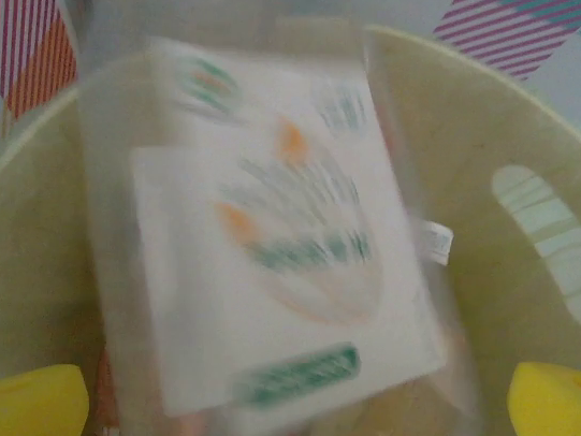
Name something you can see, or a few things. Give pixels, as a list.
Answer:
- white label (278,247)

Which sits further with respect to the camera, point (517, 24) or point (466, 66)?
point (517, 24)

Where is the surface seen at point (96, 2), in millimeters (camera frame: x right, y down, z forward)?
(-147, -163, 320)

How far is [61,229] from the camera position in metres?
0.15

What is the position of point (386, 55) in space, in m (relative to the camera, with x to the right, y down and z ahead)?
(0.043, -0.073, 0.189)

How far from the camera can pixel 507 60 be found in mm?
320

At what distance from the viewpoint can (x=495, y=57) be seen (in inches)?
12.63

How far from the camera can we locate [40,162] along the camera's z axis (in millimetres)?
133

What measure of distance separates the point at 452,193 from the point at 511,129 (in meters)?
0.05

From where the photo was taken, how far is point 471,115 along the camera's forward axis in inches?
7.80

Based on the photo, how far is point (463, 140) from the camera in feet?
0.69

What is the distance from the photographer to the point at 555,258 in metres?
0.20

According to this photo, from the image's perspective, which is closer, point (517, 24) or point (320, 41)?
point (320, 41)

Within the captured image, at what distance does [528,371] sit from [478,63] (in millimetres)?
143

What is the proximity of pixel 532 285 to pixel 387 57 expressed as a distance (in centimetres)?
14.1

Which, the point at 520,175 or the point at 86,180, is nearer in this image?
the point at 86,180

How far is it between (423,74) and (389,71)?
0.051 ft

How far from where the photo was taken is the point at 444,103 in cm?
20.0
